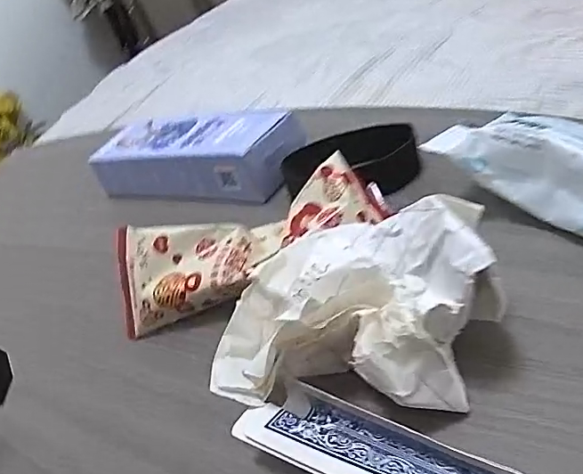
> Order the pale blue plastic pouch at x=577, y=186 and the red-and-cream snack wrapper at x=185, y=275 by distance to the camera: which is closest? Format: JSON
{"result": "pale blue plastic pouch"}
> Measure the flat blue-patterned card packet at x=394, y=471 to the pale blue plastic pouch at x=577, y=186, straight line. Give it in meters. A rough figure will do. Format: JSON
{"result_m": 0.12}
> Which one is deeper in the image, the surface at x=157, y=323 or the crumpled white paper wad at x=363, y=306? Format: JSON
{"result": "surface at x=157, y=323"}
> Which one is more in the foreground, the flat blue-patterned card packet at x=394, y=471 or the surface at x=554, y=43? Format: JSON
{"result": "flat blue-patterned card packet at x=394, y=471"}
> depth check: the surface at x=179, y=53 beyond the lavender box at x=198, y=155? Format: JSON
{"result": true}
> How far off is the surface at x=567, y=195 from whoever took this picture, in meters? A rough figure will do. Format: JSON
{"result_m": 0.19}
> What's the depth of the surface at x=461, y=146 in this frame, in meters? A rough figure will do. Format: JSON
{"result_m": 0.20}
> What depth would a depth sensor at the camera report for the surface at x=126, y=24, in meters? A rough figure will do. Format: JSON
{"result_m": 1.72}
